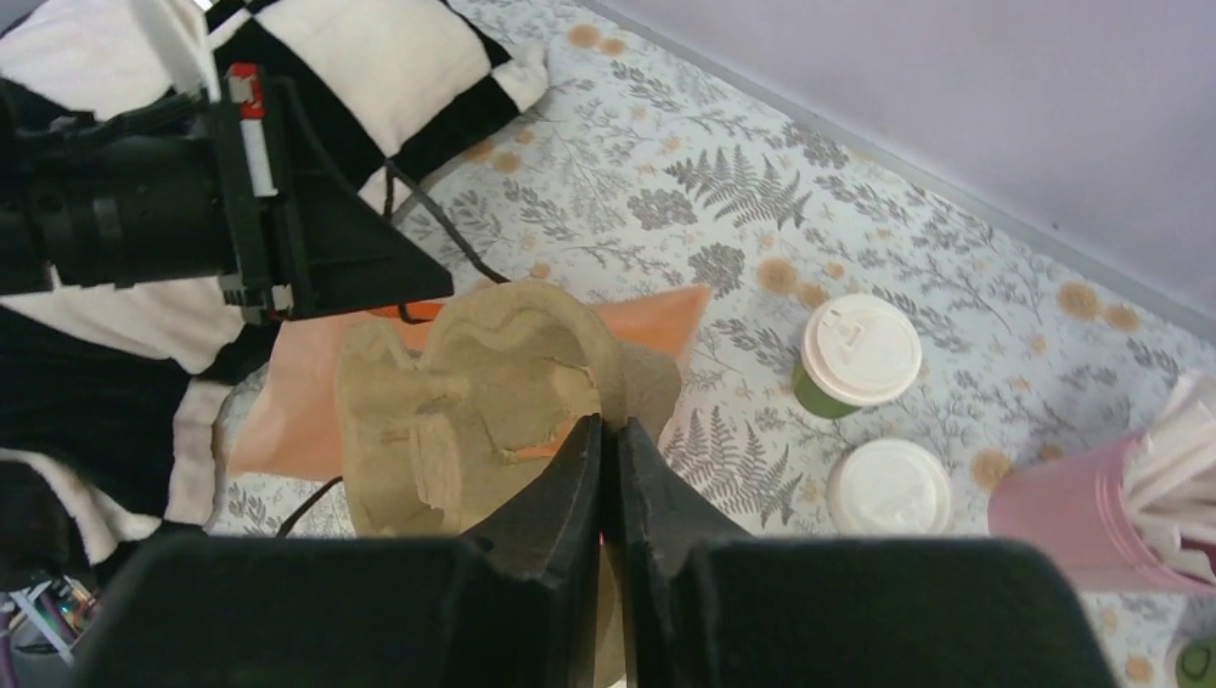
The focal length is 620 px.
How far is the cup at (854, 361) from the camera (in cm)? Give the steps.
True size: about 8.6 cm
Opposite edges: (833, 299), (870, 406)
Apparent size = sqrt((870 - 833)^2 + (406 - 299)^2) = 113 px
Distance from the camera = focal length * true size / apparent size = 620 * 8.6 / 113 = 47.2 cm
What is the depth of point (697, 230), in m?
0.646
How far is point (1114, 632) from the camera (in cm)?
49.7
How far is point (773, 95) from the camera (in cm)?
70.2
